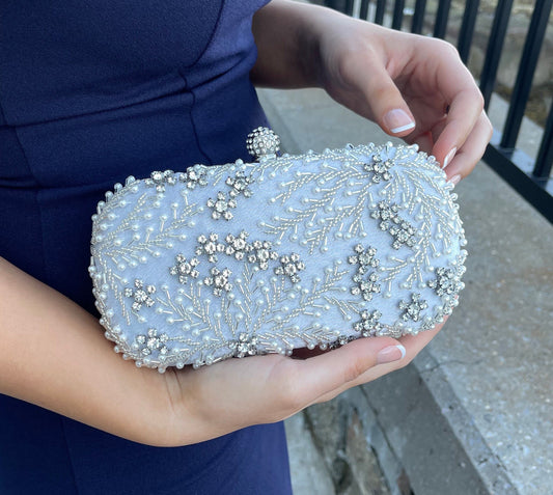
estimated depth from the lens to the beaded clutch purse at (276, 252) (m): 0.40
